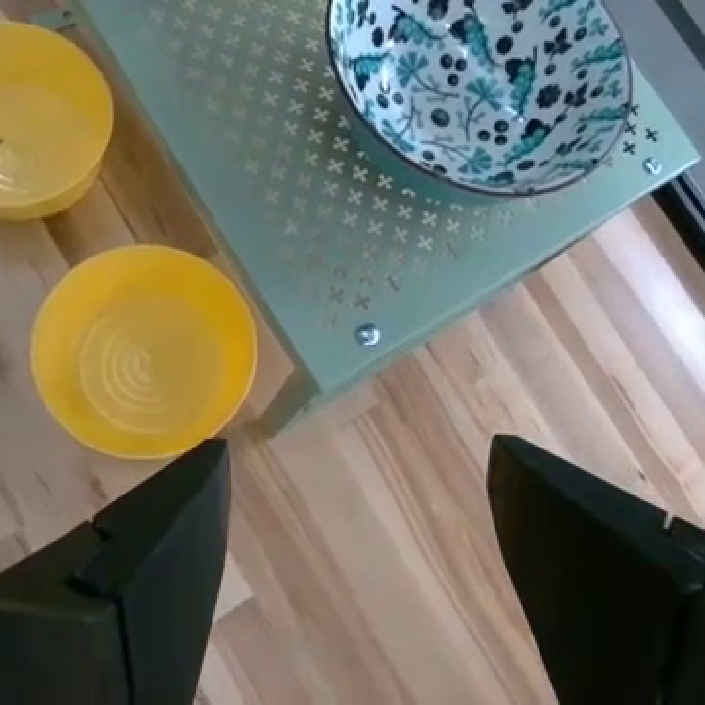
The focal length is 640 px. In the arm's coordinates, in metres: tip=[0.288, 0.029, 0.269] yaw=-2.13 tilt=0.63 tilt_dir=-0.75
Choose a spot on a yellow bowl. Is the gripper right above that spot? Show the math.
Yellow bowl: at (145, 331)
Where the gripper would land: (258, 501)
Error right in the image ≈ -0.073 m
Error up in the image ≈ 0.101 m
Image right, in the arm's axes = (cos(yaw), sin(yaw)) = (cos(-2.13), sin(-2.13)) = (-0.531, -0.848)
Image up, in the arm's axes = (-sin(yaw), cos(yaw)) = (0.848, -0.531)
Move = error right × image right + error up × image up = -0.073 × (-0.531, -0.848) + 0.101 × (0.848, -0.531) = (0.124, 0.008) m
Target = tip + move = (0.288, 0.029) + (0.124, 0.008) = (0.412, 0.037) m
Distance to move = √(0.124² + 0.008²) = 0.124 m
Lined up (within 0.02 m)? 0.124 ≥ 0.02, so no
